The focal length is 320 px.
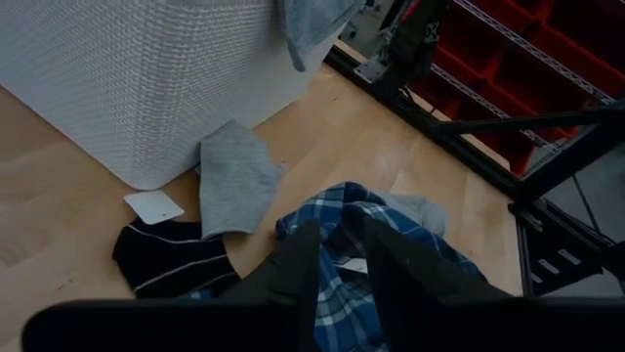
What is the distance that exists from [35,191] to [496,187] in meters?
0.738

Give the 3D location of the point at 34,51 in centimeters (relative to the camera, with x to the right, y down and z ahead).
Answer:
(-21.9, -9.9, 24.4)

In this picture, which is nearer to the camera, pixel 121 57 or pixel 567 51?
pixel 121 57

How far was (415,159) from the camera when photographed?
1.921ft

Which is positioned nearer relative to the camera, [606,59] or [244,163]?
[244,163]

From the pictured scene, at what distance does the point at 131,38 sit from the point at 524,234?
0.668 metres

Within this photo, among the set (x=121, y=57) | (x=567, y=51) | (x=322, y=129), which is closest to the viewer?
(x=121, y=57)

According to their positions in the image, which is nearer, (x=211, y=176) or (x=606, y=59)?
(x=211, y=176)

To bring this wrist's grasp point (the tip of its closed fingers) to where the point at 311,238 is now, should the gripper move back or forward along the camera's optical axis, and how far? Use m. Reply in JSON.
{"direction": "back", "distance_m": 0.022}

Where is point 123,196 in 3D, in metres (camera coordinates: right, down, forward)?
(-0.177, 0.016, 0.291)

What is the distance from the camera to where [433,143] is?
0.669 m

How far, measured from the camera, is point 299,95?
516mm

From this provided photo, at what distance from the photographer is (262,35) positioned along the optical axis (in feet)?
0.881

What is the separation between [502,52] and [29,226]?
220.3 cm

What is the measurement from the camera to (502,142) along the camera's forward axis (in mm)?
2009

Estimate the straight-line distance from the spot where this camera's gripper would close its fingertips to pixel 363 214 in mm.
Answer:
152

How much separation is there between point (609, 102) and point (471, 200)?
1.735 metres

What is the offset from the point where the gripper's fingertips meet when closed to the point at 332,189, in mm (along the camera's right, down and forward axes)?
(6, -10, 174)

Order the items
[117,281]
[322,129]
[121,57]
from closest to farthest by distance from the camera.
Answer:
[121,57] < [117,281] < [322,129]

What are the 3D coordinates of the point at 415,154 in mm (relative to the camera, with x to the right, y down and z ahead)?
(191, -45, 600)

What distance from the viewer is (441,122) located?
68.6 centimetres

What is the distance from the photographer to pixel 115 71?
0.213 metres

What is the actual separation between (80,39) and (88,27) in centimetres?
1.6

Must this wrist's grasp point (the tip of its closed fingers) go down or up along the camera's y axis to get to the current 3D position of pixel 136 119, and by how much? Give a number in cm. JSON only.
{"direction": "up", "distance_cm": 6.3}

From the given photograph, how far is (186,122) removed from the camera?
0.267 metres

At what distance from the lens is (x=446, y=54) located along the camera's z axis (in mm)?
1861

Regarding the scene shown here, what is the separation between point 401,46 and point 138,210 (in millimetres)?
541
